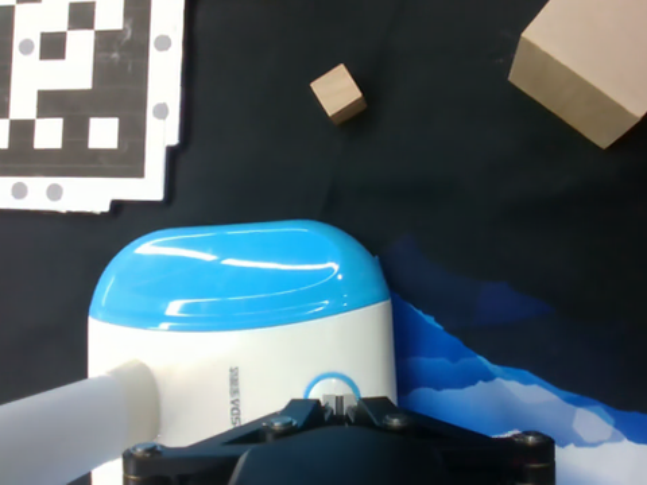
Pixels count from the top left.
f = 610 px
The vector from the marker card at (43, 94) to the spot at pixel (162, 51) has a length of eight centimetres.
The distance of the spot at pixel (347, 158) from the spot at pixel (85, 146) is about fifteen centimetres.
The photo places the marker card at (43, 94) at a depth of thirty-six centimetres.
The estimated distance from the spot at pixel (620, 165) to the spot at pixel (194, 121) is twenty-two centimetres.
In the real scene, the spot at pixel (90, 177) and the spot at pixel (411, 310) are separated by nineteen centimetres, point to point.
